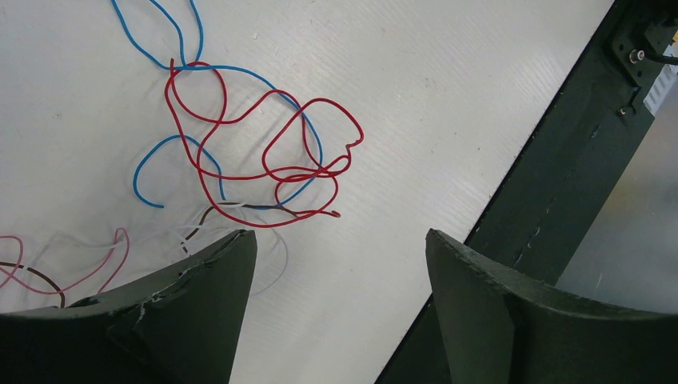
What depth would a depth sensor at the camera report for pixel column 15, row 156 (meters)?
Estimated at 0.202 m.
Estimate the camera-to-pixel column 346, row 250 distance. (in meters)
That's 0.283 m.
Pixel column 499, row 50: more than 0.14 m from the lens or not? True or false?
true
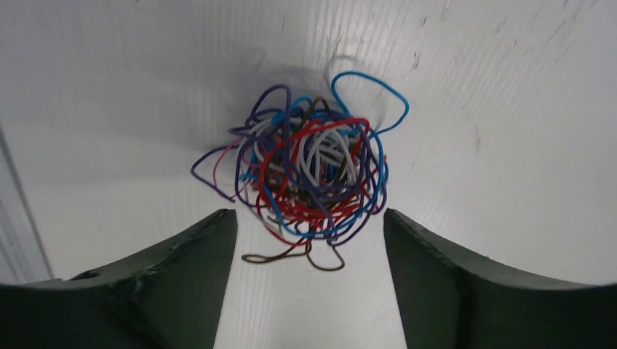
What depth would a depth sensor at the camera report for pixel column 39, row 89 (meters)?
Estimated at 0.157 m.
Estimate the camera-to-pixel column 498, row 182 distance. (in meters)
That's 0.252 m.
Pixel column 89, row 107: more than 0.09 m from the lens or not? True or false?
true
